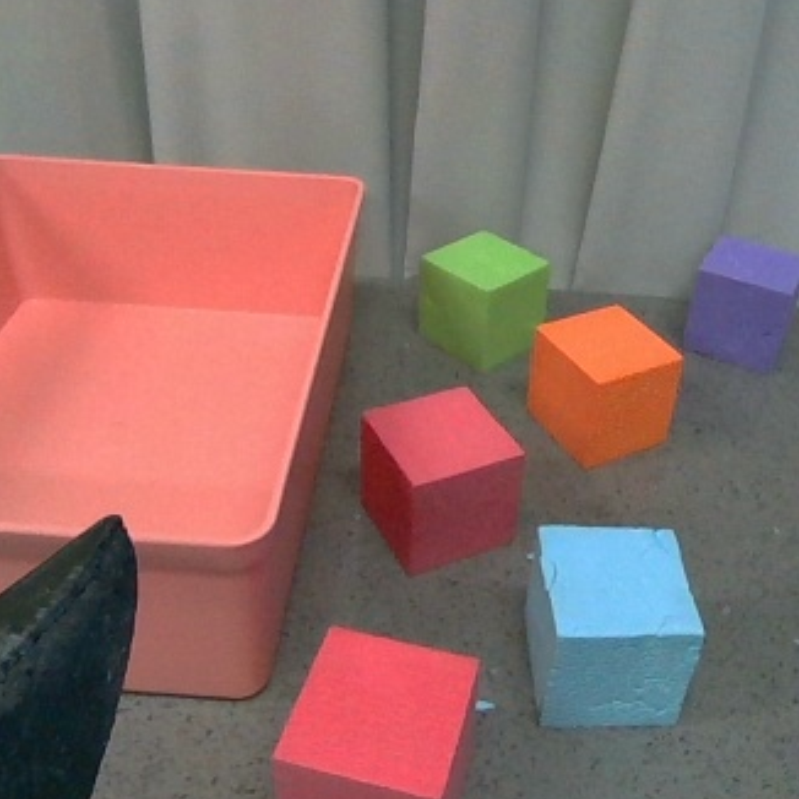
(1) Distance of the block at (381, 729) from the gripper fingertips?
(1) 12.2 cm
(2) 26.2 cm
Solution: (2) 26.2 cm
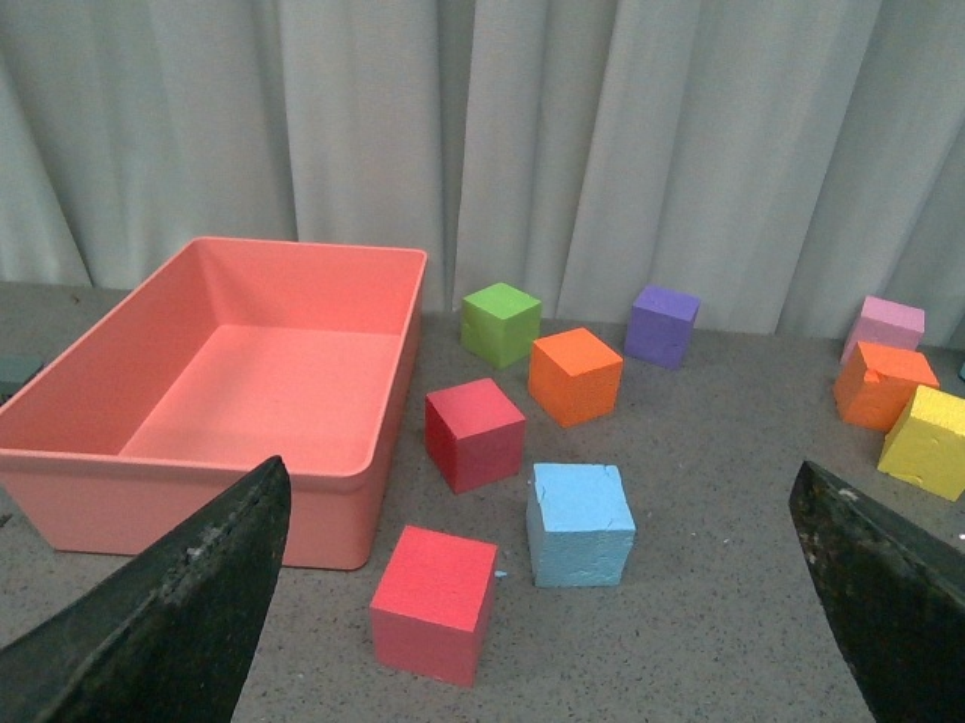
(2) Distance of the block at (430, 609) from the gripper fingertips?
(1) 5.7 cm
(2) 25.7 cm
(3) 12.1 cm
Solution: (2) 25.7 cm
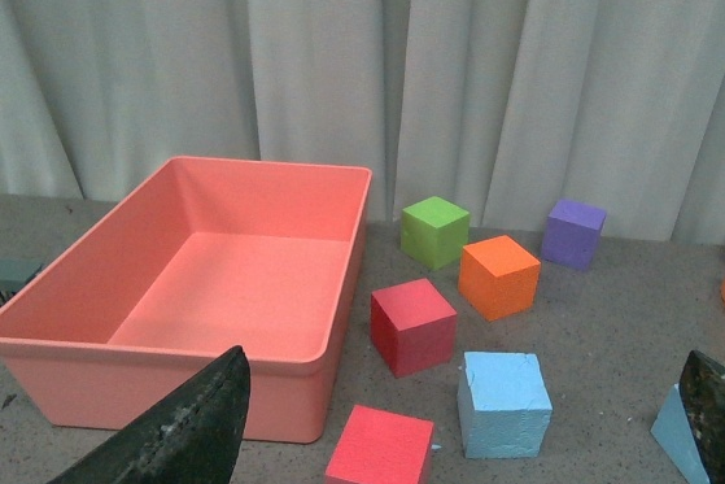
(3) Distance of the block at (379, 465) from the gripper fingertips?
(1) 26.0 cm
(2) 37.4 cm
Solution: (1) 26.0 cm
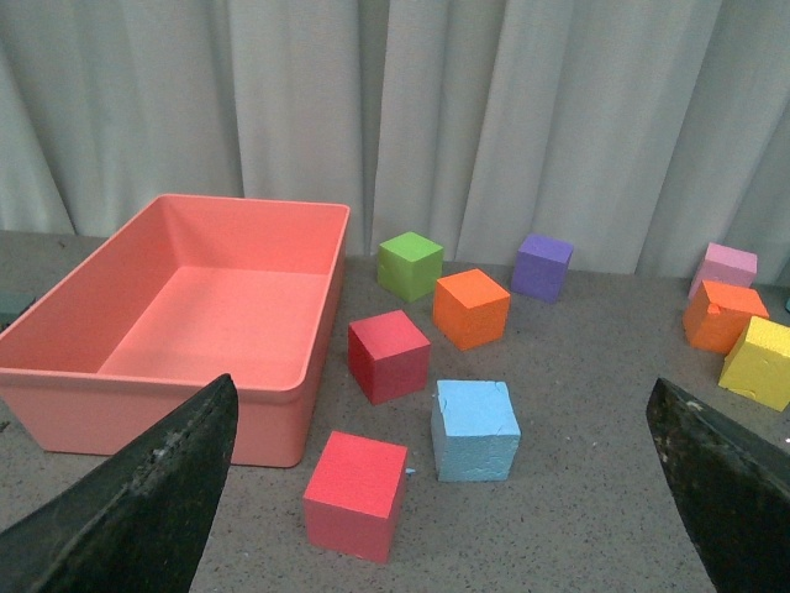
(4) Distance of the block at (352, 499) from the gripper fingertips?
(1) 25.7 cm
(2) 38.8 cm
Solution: (1) 25.7 cm
